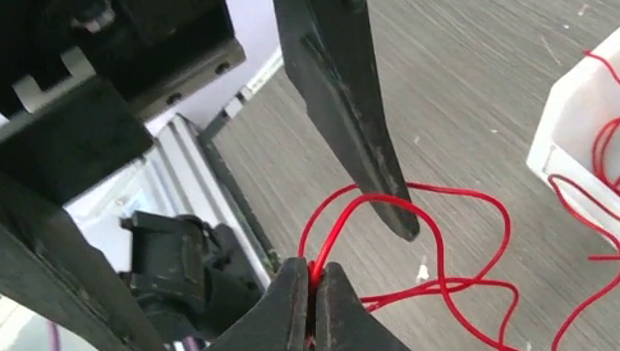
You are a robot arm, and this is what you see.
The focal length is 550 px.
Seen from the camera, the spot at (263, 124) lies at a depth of 62.2 centimetres.
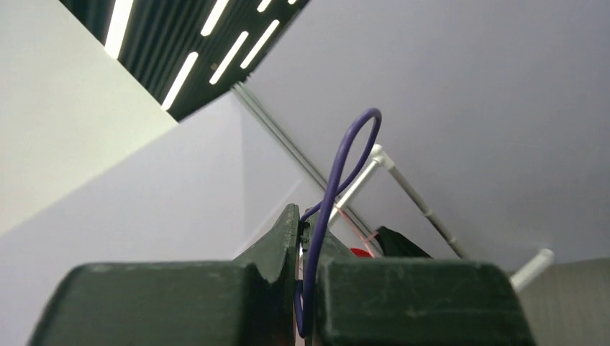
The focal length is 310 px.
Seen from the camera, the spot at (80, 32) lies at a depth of 86.2 centimetres.
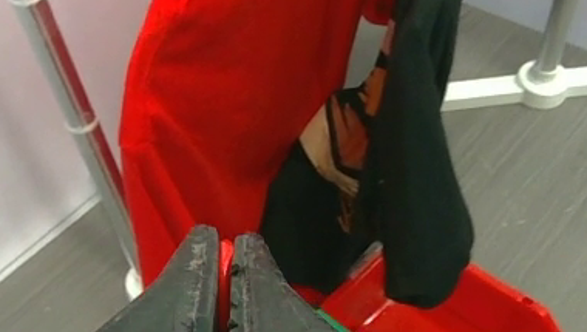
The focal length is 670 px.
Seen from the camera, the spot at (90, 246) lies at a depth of 73.1 centimetres.
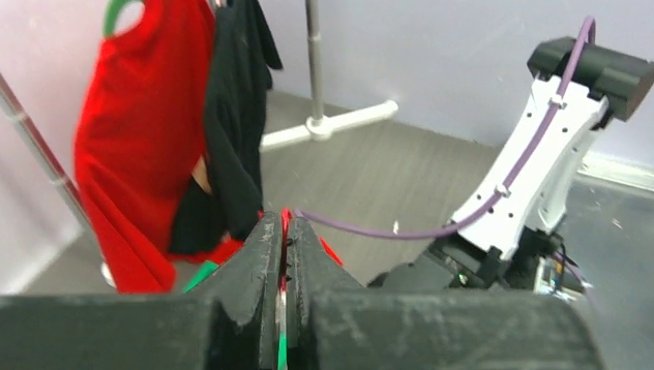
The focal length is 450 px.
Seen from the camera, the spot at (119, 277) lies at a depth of 58.9 centimetres.
